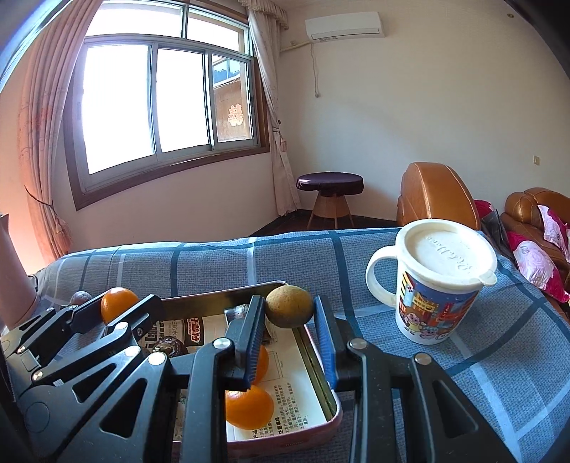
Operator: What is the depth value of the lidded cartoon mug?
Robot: I'd say 12.5cm.
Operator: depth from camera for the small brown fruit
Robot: Depth: 11.1cm.
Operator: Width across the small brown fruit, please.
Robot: Looks like 2.6cm.
